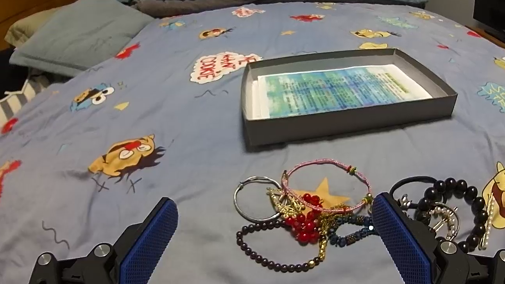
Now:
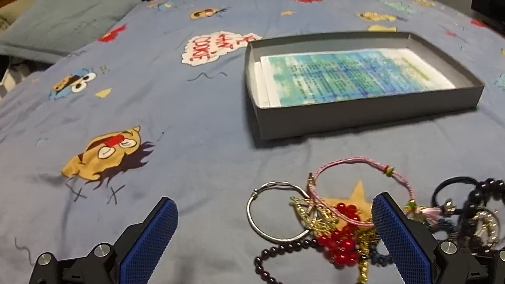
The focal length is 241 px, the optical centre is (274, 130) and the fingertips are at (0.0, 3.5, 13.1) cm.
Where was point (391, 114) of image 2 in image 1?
[364, 124]
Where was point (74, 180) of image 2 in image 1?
[99, 175]
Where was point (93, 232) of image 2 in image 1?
[113, 217]
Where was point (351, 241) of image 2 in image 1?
[312, 223]
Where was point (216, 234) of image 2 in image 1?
[209, 215]
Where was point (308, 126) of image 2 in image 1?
[289, 135]
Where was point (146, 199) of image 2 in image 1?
[158, 188]
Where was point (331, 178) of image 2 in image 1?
[302, 175]
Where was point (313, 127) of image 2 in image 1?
[294, 136]
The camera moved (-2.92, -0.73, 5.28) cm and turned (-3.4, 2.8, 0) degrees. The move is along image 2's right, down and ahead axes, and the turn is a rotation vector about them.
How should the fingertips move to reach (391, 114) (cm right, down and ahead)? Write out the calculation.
Same point in image 1: (364, 124)
Lens distortion: too large to triangulate
Depth ≈ 22.4 cm
Right of the camera ≈ 11.8 cm
Down from the camera ≈ -1.6 cm
From the fingertips = (right, down, depth) − fingertips = (11.8, -1.6, 22.4) − (0.0, 3.5, 13.1) = (11.8, -5.1, 9.3) cm
Would closing now pinch that exact spot? no
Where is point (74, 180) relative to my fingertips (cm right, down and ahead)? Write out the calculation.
Same point in image 1: (99, 175)
Lens distortion: too large to triangulate
Depth ≈ 17.4 cm
Right of the camera ≈ -19.8 cm
Down from the camera ≈ 4.9 cm
From the fingertips = (right, down, depth) − fingertips = (-19.8, 4.9, 17.4) − (0.0, 3.5, 13.1) = (-19.8, 1.4, 4.3) cm
Would closing now pinch that exact spot? no
